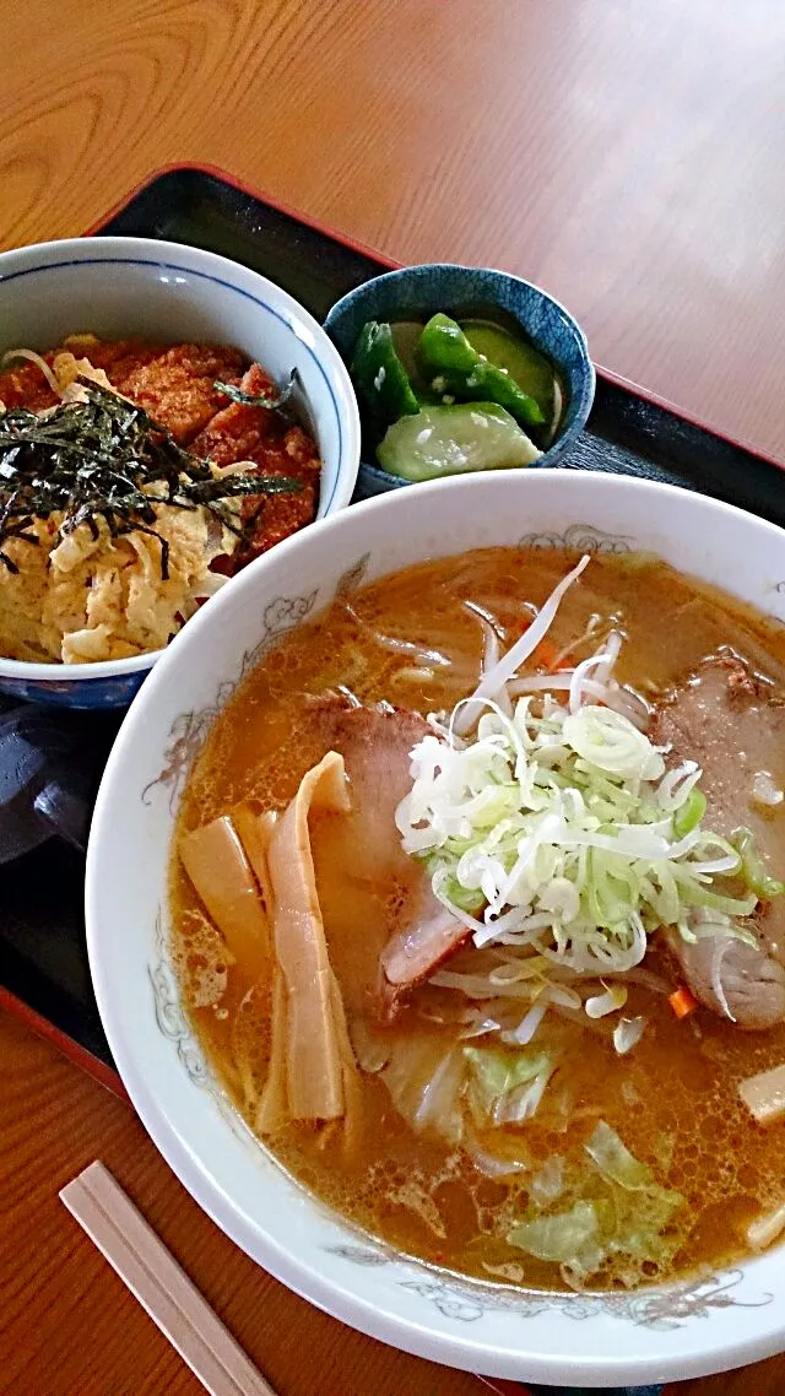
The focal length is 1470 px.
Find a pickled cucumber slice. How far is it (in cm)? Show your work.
Location: (454, 442)
Endpoints: (375, 450), (526, 436)
Apparent size = sqrt((526 - 375)^2 + (450 - 436)^2) = 152 px
Physical size: about 4.6 cm
Depth = focal length * physical size / apparent size = 1470 * 4.6 / 152 = 44.5 cm
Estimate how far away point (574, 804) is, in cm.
35.9
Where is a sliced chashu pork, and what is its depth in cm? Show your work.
Location: (382, 855)
Endpoints: (362, 709), (393, 1011)
Apparent size = sqrt((393 - 362)^2 + (1011 - 709)^2) = 304 px
Physical size: about 7.7 cm
Depth = focal length * physical size / apparent size = 1470 * 7.7 / 304 = 37.2 cm
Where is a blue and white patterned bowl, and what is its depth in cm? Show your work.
Location: (475, 302)
Endpoints: (335, 302), (593, 369)
Apparent size = sqrt((593 - 335)^2 + (369 - 302)^2) = 267 px
Physical size: about 8.4 cm
Depth = focal length * physical size / apparent size = 1470 * 8.4 / 267 = 46.2 cm
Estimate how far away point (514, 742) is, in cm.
36.9
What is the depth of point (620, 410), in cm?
47.9
